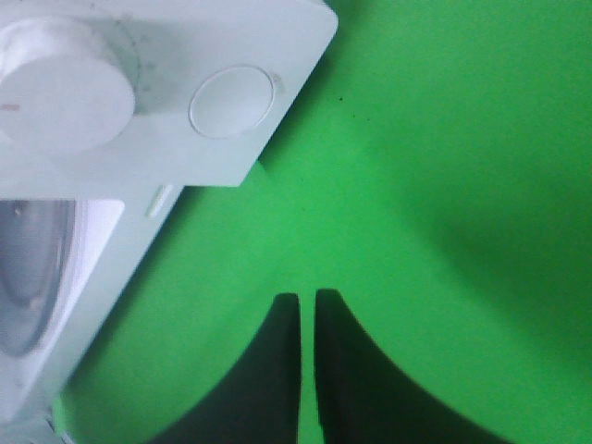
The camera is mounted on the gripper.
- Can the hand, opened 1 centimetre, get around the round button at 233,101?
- no
